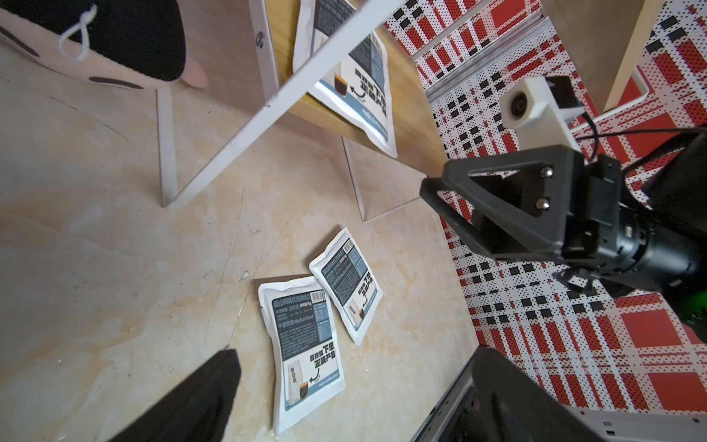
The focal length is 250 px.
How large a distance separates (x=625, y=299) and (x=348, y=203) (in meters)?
0.647

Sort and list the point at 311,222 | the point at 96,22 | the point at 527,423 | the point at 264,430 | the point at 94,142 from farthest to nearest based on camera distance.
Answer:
the point at 311,222 → the point at 264,430 → the point at 94,142 → the point at 96,22 → the point at 527,423

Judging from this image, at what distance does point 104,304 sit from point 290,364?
153 millimetres

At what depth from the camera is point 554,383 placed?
62.9 centimetres

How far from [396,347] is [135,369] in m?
0.326

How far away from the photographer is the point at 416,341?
44.9cm

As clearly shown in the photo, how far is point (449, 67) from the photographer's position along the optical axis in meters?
0.764

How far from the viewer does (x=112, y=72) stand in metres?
0.176

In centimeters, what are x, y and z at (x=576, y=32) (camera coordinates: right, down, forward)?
(21.5, -17.1, 24.2)

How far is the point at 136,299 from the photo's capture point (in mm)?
187

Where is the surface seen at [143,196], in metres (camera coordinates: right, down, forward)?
(-0.171, -0.019, 0.210)

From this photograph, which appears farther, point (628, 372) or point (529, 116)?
point (628, 372)

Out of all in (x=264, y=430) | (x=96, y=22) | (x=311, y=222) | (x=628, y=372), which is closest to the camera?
(x=96, y=22)

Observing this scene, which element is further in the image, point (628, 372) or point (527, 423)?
point (628, 372)

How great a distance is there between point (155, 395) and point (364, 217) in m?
0.333

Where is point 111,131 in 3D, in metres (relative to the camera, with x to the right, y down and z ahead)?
(-0.195, -0.068, 0.206)

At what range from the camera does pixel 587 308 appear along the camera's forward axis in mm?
595

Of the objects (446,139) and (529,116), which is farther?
(446,139)

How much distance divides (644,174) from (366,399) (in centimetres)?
71.8

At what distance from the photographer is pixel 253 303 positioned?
0.833 ft

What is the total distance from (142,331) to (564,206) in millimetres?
298

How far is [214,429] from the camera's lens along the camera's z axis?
0.284ft

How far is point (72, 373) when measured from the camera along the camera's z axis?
0.155 meters
